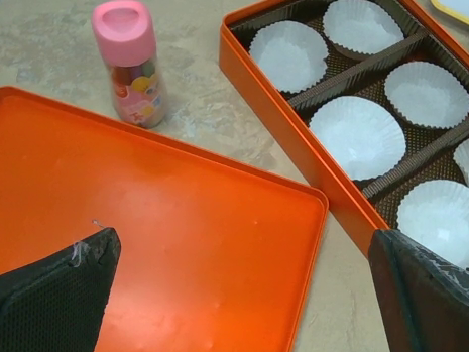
Direction to move the gripper sideways, away from the pink-capped bottle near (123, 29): right.
For the pink-capped bottle to get to the orange box near (363, 202), it must be dragged across the image to the right.
Vertical direction in the photo, the pink-capped bottle to the orange box near (363, 202): down.
